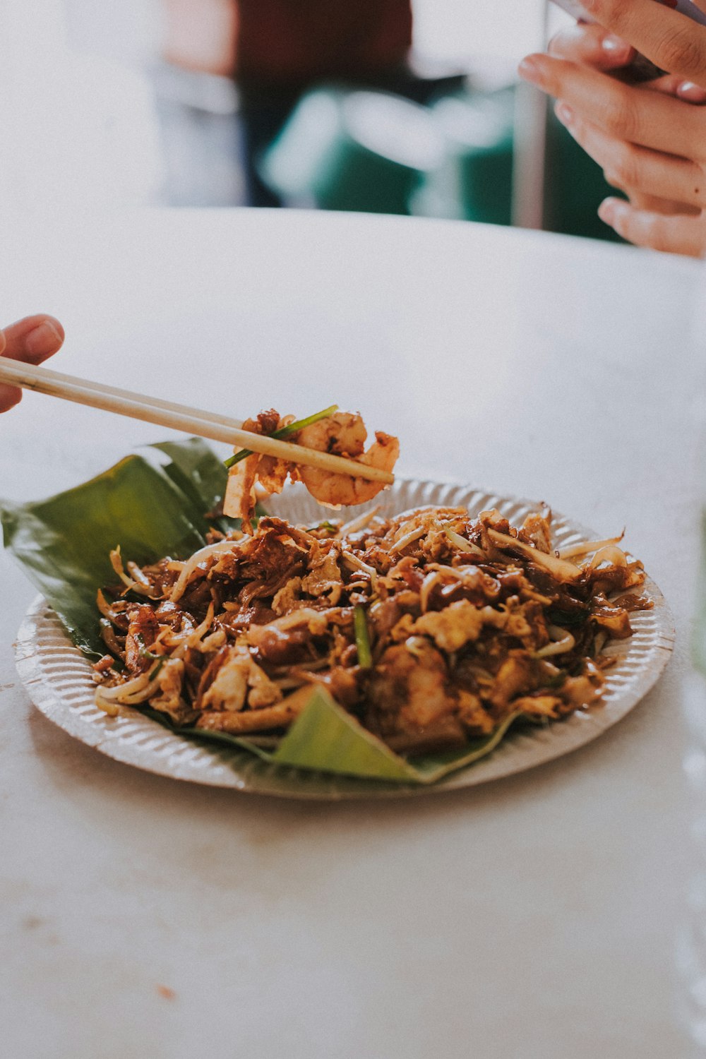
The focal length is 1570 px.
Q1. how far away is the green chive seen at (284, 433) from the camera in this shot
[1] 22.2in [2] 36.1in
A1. 1

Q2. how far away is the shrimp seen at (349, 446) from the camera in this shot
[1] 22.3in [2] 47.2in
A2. 1

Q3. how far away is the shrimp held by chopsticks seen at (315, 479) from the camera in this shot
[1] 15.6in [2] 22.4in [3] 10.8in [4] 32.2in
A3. 2

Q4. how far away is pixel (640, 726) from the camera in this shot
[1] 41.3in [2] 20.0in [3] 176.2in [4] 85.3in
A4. 2

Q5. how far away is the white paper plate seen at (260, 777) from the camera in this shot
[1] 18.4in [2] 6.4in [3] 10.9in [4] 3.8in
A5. 1

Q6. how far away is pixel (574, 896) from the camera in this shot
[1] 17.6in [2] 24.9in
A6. 1

